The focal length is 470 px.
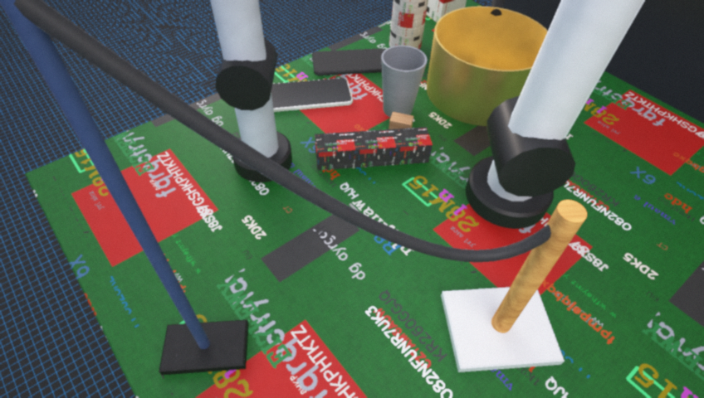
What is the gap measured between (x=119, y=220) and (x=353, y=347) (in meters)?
0.381

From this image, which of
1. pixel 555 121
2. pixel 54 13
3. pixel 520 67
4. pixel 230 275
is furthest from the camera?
pixel 520 67

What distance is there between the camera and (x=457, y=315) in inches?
22.30

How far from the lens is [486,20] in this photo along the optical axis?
86.6cm

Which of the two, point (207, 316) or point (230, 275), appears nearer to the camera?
point (207, 316)

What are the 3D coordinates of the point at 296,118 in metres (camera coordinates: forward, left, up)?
(0.812, 0.096, 0.140)

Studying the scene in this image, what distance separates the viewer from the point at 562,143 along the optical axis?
0.570m

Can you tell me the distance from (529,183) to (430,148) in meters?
0.172

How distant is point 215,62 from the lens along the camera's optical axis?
196.6 cm

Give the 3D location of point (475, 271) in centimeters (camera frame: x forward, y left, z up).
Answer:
(62.4, -16.5, -9.7)

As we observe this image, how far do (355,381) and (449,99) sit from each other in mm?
496

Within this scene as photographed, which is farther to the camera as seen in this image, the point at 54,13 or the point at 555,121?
the point at 555,121

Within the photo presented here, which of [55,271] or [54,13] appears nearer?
[54,13]

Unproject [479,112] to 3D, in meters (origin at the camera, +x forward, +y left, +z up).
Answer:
(0.791, -0.217, 0.148)

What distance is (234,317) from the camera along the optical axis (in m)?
0.574

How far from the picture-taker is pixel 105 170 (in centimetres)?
30.3

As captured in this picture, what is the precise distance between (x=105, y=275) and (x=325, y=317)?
11.56 inches

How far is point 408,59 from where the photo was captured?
0.789 m

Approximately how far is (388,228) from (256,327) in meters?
0.265

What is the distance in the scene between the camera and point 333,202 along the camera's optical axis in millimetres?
353

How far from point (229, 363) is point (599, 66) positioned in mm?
516

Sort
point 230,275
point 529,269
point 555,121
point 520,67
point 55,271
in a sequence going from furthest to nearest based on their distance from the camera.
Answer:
point 55,271 > point 520,67 > point 230,275 > point 555,121 > point 529,269

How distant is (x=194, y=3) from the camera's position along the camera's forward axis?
2274 millimetres
